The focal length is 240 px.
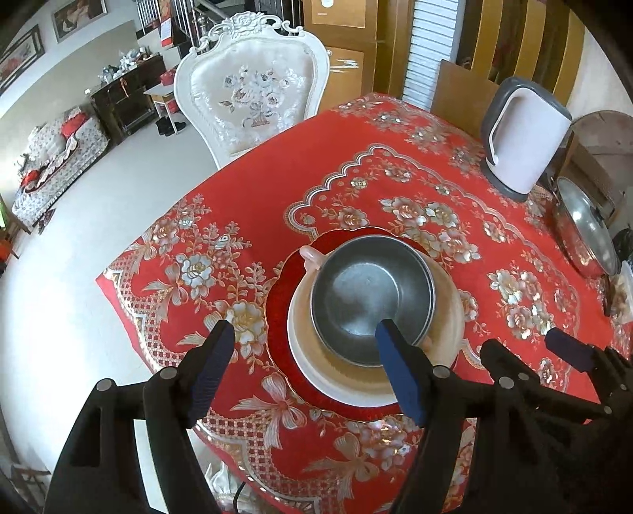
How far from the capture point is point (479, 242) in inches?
12.29

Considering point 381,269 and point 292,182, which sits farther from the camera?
point 292,182

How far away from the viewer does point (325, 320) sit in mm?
196

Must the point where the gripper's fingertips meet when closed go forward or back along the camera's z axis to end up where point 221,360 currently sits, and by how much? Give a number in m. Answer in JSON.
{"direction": "back", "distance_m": 0.035}

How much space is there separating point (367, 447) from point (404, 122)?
0.638 metres

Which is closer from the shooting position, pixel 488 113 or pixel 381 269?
pixel 381 269

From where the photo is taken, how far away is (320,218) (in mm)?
342

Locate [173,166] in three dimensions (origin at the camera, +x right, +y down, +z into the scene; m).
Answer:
(-1.063, -0.752, 1.671)

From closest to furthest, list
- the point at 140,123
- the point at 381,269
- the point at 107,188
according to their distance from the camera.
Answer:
the point at 381,269 → the point at 107,188 → the point at 140,123

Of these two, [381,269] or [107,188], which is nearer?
[381,269]

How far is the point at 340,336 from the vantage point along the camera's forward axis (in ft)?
0.648

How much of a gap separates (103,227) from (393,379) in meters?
2.064

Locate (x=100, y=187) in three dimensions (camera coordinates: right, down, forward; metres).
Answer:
(-1.989, -0.699, 1.673)

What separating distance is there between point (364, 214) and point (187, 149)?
2022mm

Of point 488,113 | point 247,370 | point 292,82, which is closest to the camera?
point 247,370

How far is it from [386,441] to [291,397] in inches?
4.56

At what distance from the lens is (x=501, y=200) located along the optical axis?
0.361 m

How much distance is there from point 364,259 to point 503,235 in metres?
0.317

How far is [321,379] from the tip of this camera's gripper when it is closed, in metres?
0.057

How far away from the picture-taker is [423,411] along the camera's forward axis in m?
0.061

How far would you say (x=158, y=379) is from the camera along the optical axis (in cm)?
6.7

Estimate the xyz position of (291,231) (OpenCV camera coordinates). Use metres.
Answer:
(-0.018, -0.038, 0.333)

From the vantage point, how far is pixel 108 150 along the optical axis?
6.667 feet

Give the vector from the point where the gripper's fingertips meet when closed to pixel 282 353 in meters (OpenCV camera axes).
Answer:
(-0.020, 0.049, 0.076)

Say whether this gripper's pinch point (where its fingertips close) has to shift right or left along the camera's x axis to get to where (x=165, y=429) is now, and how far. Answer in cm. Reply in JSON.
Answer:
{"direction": "left", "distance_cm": 3.9}

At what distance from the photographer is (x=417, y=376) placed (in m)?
0.073

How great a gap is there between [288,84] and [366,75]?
1.500 feet
